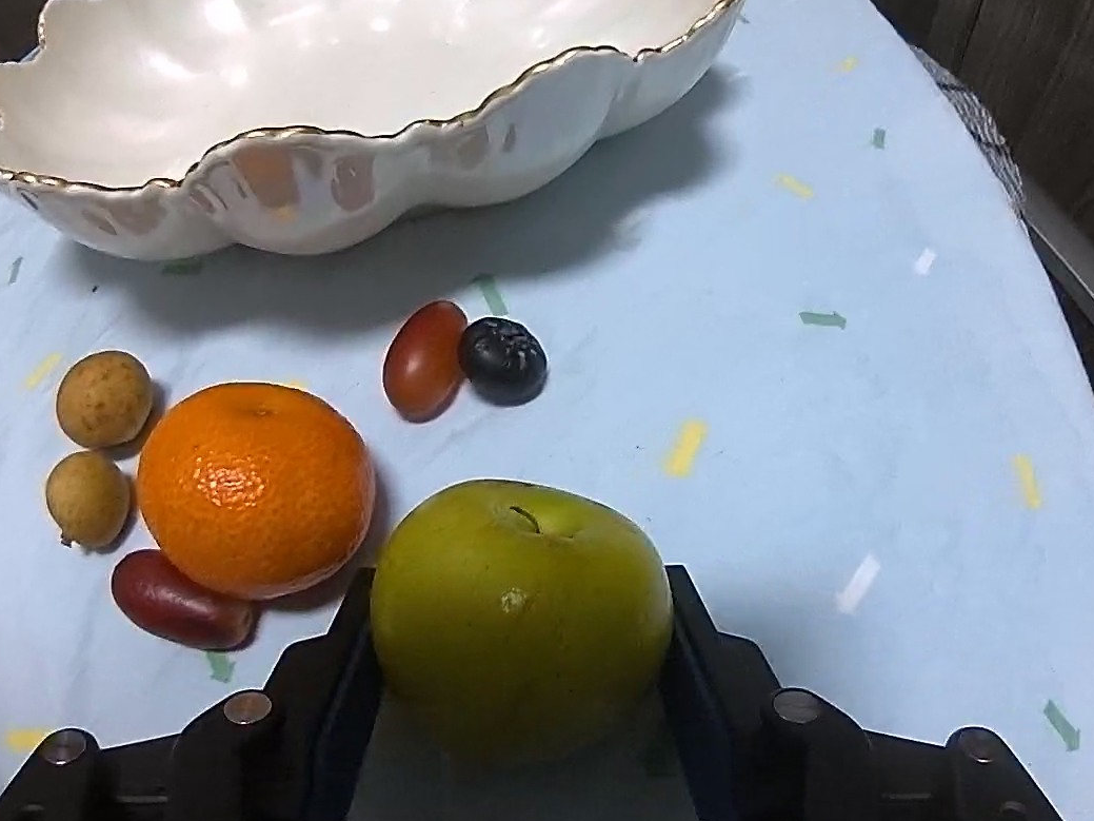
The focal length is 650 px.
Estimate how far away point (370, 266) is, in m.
0.179
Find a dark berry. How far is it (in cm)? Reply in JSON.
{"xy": [501, 359], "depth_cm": 14.5}
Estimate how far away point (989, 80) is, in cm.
27.2
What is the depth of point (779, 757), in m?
0.069
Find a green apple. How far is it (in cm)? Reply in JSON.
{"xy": [520, 616], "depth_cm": 8.5}
